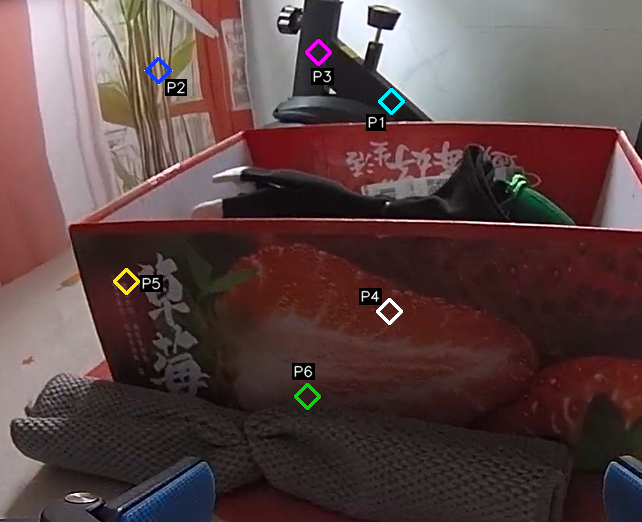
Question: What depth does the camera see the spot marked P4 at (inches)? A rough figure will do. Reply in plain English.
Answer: The spot marked P4 sits about 10 inches away.

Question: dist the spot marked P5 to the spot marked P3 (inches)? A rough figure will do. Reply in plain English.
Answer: The distance is about 32 inches.

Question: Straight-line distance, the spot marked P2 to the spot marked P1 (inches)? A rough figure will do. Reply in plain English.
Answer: Approximately 16 inches.

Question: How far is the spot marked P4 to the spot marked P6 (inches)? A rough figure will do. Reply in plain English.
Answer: Estimated: 3 inches.

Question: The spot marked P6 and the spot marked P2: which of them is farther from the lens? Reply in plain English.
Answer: The spot marked P2, I'd say.

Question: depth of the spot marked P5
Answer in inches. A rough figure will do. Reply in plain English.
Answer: The depth is 12 inches.

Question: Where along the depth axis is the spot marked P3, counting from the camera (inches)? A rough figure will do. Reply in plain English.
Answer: Roughly 40 inches from the viewpoint.

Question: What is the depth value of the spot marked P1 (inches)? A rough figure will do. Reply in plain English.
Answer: 39 inches or so.

